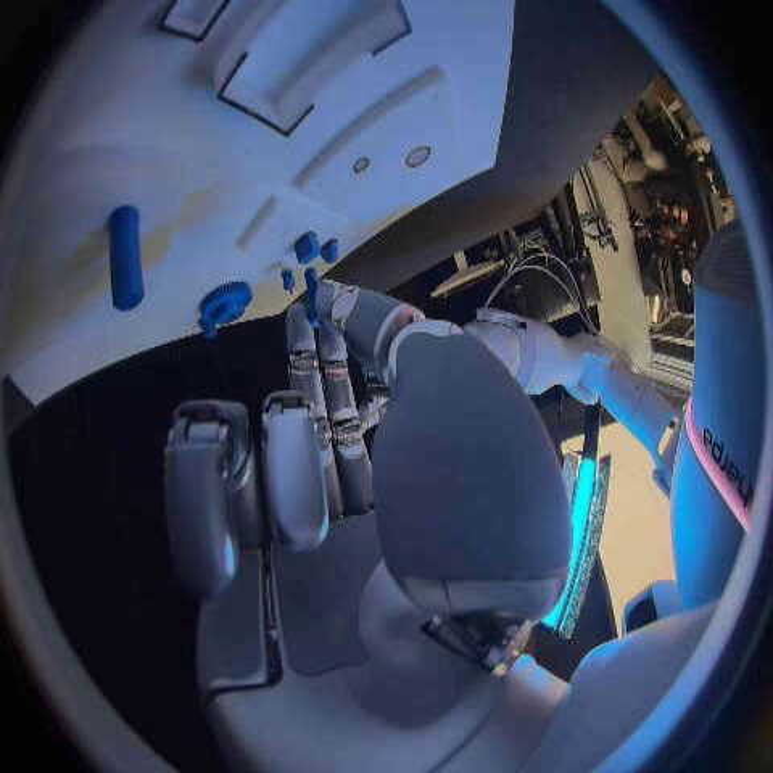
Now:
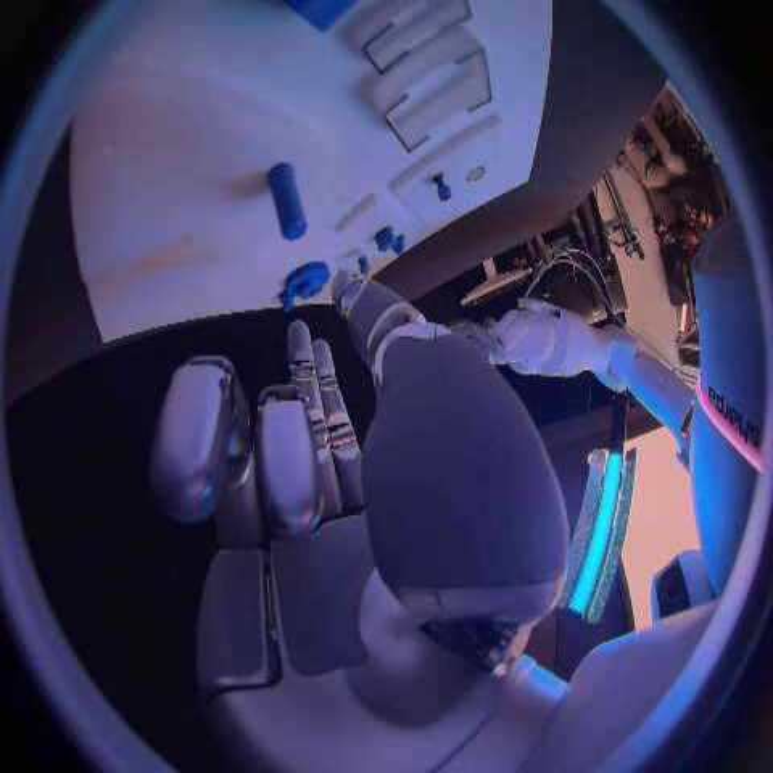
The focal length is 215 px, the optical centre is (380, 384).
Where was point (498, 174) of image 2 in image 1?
[453, 156]
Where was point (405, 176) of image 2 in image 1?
[312, 169]
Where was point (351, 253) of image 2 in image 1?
[273, 267]
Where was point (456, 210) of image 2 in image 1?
[402, 203]
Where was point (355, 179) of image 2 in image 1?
[237, 186]
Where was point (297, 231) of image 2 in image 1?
[131, 298]
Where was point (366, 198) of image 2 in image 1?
[266, 204]
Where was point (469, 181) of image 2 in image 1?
[410, 165]
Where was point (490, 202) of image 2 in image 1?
[447, 191]
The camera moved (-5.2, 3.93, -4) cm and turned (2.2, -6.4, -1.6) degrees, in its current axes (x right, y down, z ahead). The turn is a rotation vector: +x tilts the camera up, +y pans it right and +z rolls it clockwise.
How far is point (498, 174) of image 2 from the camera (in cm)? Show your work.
Same point in image 1: (453, 156)
Lens distortion: too large to triangulate
Estimated depth ≈ 18.9 cm
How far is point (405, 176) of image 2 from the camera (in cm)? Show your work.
Same point in image 1: (312, 169)
Lens distortion: too large to triangulate
Estimated depth ≈ 15.8 cm
